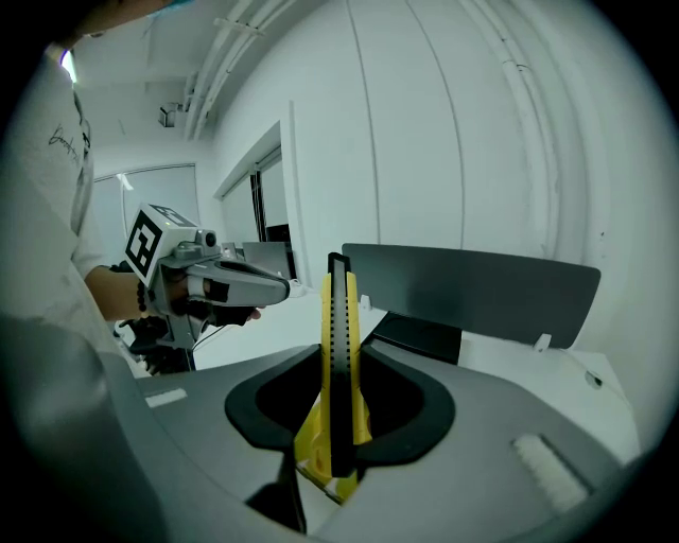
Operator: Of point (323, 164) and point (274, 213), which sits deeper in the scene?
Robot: point (274, 213)
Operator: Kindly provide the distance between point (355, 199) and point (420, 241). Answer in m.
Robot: 0.310m
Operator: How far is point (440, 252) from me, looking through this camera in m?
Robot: 0.387m
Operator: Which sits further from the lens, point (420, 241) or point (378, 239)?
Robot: point (378, 239)
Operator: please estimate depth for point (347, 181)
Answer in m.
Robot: 0.636m
